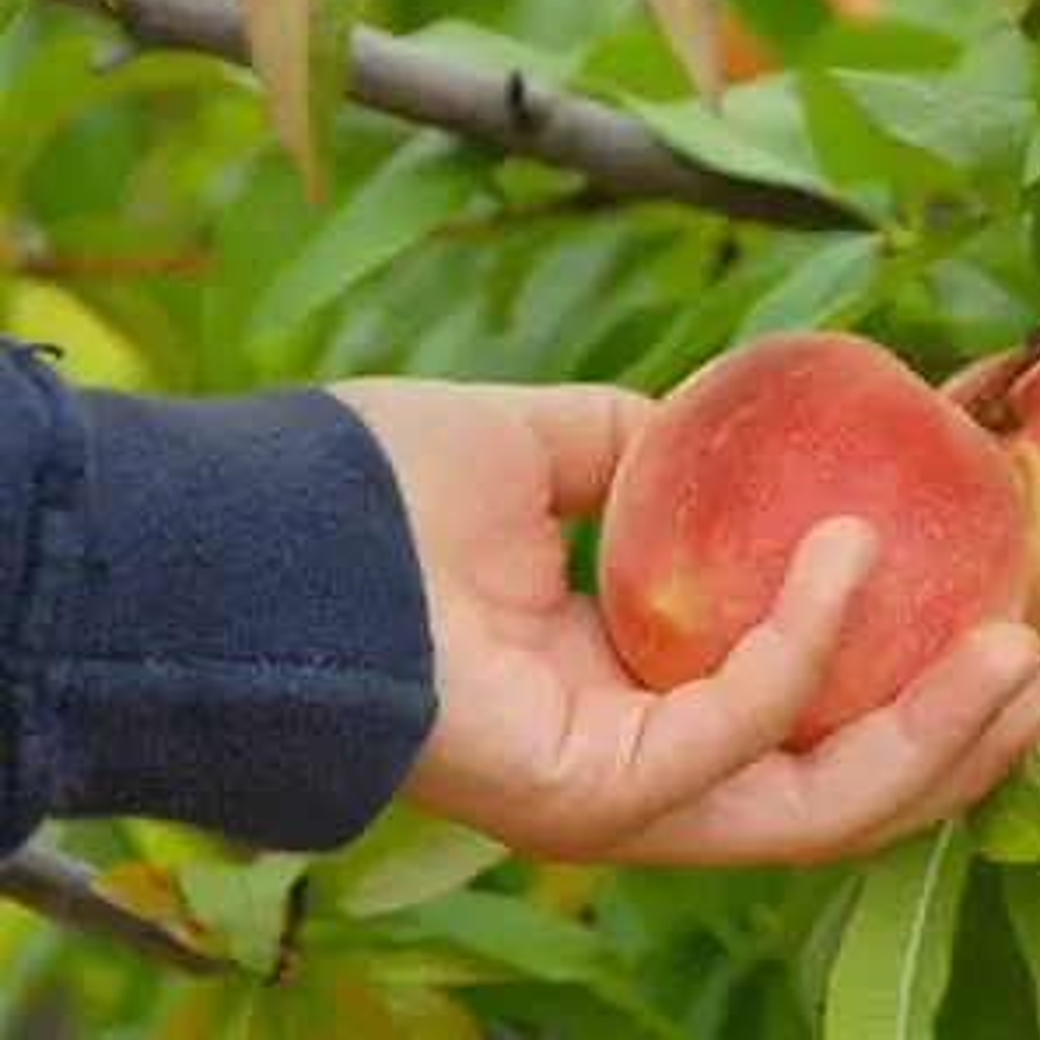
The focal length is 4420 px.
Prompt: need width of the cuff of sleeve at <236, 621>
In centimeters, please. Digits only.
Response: 7.5

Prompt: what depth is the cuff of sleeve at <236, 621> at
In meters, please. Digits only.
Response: 0.754

